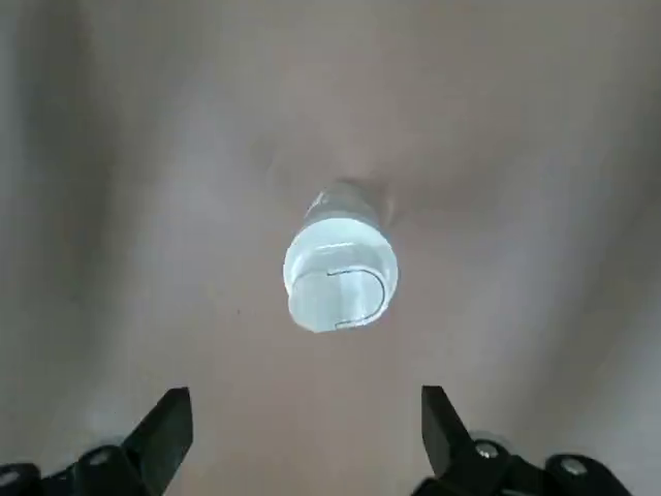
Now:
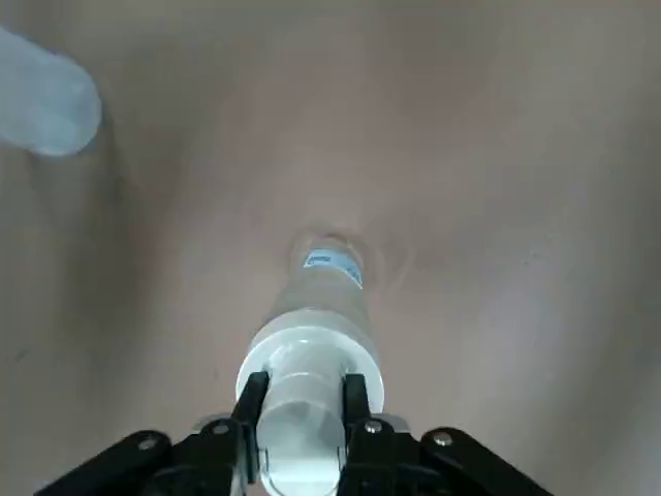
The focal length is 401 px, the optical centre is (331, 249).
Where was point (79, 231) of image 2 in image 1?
[114, 166]
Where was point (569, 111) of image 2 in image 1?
[576, 79]
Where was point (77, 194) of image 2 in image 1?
[115, 131]
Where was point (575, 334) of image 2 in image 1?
[562, 287]
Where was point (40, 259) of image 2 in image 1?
[77, 191]
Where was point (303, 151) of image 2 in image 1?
[327, 102]
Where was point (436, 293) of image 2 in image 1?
[440, 243]
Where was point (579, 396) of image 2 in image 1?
[560, 343]
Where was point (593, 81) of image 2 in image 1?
[601, 51]
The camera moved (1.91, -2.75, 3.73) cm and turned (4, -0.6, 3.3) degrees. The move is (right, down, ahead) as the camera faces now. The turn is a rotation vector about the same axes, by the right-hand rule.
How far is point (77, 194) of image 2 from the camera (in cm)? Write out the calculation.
In image 1: (115, 131)
Lens distortion: small
Corrected for the turn = (115, 131) rotated by (-4, 0.6, -3.3) degrees = (118, 174)
Shift in x = 118 − 77 = 41 px
Pixels from centre = 118 − 331 = -213 px
Depth = (focal length × move right − pixels from centre × move ahead) / shift = (401 × 1.91 − (-213) × 3.73) / 41 = (765.91 − (-794.49)) / 41 = 1560.4 / 41 = 38.1 cm
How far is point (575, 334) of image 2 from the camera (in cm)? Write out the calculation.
In image 1: (562, 287)
Lens distortion: small
Corrected for the turn = (562, 287) rotated by (-4, 0.6, -3.3) degrees = (572, 302)
Shift in y = 302 − 334 = -32 px
Pixels from centre = 302 − 249 = 53 px
Depth = (focal length × move down − pixels from centre × move ahead) / shift = (401 × (-2.75) − 53 × 3.73) / (-32) = (-1102.75 − 197.69) / (-32) = -1300.44 / (-32) = 40.6 cm
